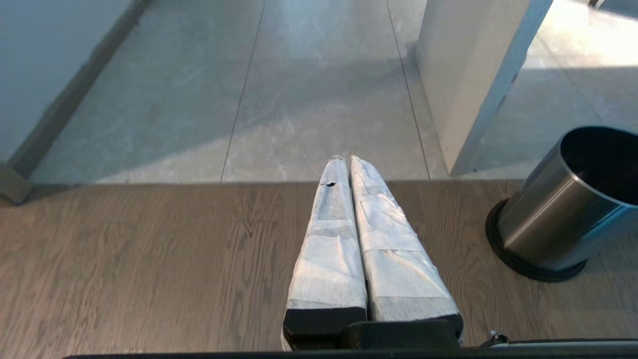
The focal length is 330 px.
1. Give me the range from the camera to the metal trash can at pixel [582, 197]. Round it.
55 cm
